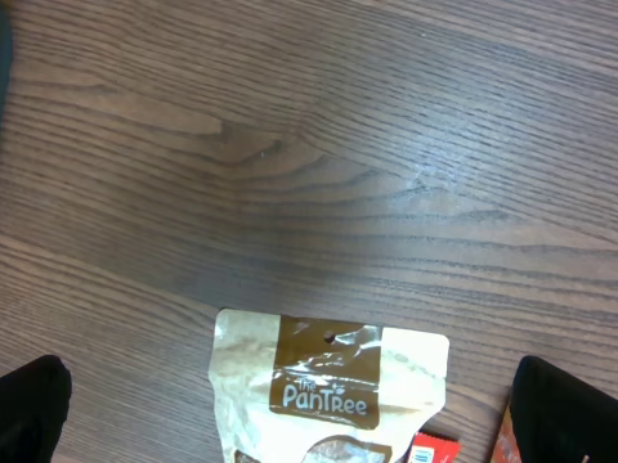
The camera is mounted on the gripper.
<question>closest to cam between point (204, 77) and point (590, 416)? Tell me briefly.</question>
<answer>Point (590, 416), it seems.</answer>
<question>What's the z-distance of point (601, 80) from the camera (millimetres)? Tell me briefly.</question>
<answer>About 253 millimeters from the camera.</answer>
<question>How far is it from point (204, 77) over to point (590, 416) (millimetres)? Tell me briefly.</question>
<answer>Close to 255 millimeters.</answer>
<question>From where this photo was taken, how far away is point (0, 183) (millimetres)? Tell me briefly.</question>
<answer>Its depth is about 278 millimeters.</answer>
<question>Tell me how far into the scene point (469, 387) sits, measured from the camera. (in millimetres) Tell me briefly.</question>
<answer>That's 290 millimeters.</answer>
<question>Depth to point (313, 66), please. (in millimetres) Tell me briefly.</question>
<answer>257 millimeters, roughly.</answer>
